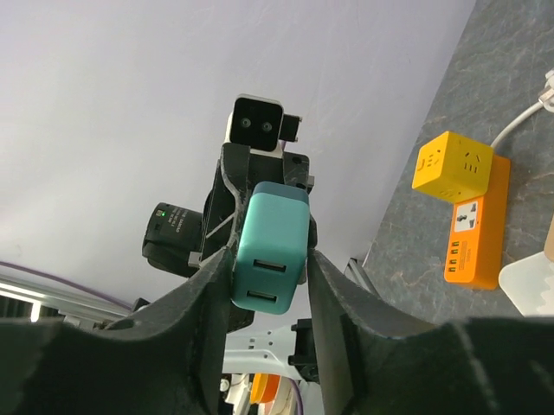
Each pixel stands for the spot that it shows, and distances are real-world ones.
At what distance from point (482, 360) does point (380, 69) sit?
2.420 ft

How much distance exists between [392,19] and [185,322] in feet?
2.45

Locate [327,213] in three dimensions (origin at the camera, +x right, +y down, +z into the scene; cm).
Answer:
(11.7, 1.2, 75.9)

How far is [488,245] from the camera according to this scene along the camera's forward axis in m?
0.37

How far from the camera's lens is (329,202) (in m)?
0.75

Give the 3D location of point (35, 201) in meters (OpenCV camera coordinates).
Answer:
(-0.526, -0.015, 0.737)

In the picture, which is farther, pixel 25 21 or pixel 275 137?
pixel 25 21

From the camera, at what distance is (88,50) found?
25.84 inches

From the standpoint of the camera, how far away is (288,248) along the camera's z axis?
0.13m

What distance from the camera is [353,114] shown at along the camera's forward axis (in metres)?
0.70

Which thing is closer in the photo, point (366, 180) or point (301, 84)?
point (301, 84)

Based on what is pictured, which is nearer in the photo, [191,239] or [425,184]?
[191,239]

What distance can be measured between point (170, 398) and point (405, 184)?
0.64 m

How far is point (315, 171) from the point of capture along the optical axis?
733 mm

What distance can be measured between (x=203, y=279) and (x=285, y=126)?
21.7cm

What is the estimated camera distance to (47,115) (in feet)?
2.26

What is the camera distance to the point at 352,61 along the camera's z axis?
675mm
